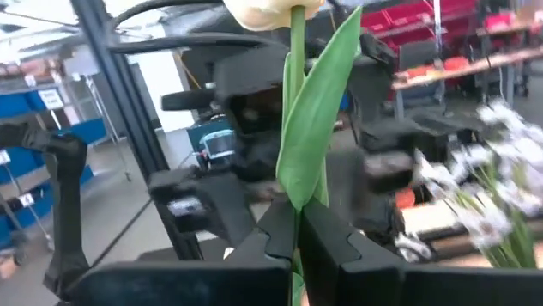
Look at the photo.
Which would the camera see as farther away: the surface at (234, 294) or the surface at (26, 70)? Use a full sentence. In this photo, of the surface at (234, 294) and the surface at (26, 70), the more distant one is the surface at (26, 70).
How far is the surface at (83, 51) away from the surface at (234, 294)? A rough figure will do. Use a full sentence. The segment joining the surface at (83, 51) and the surface at (234, 294) has a length of 17 ft.
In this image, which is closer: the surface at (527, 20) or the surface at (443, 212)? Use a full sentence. Measured from the camera, the closer of the surface at (527, 20) and the surface at (443, 212) is the surface at (443, 212).
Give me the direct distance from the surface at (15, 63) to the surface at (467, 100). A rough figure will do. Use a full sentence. Taking depth into account, the surface at (15, 63) and the surface at (467, 100) are 19 ft apart.
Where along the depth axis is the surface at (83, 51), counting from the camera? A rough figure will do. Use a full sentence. From the viewpoint of this photo, the surface at (83, 51) is 14 ft away.
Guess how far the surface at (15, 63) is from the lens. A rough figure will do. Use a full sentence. The z-distance from the camera to the surface at (15, 63) is 11 ft.
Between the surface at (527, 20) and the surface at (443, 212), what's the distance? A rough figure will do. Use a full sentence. The straight-line distance between the surface at (527, 20) and the surface at (443, 212) is 12 ft.
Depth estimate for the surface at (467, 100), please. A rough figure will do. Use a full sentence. The distance from the camera to the surface at (467, 100) comes out to 12 ft.
